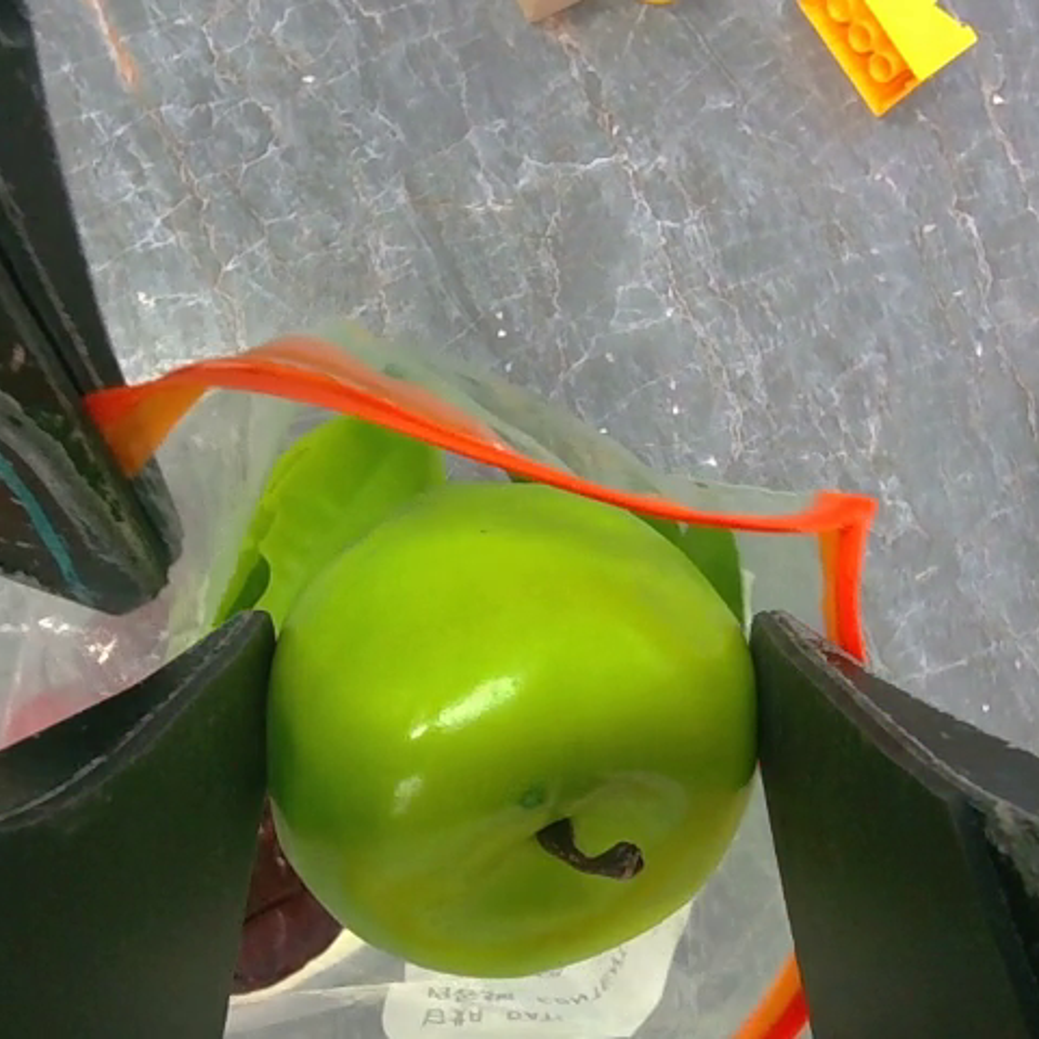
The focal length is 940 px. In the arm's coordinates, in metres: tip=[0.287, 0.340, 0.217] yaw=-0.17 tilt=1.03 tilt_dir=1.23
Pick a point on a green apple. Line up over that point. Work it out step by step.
Green apple: at (481, 715)
Where the gripper would land: (517, 627)
Error right in the image ≈ -0.013 m
Error up in the image ≈ -0.010 m
Image right, in the arm's axes = (cos(yaw), sin(yaw)) = (cos(-0.17), sin(-0.17)) = (0.986, -0.169)
Image up, in the arm's axes = (-sin(yaw), cos(yaw)) = (0.169, 0.986)
Move = error right × image right + error up × image up = -0.013 × (0.986, -0.169) + (-0.010) × (0.169, 0.986) = (-0.015, -0.008) m
New position = tip + move = (0.287, 0.340) + (-0.015, -0.008) = (0.272, 0.332) m
Distance to move = √((-0.015)² + (-0.008)²) = 0.017 m
Already lined up (within 0.02 m)? 0.017 < 0.02, so yes
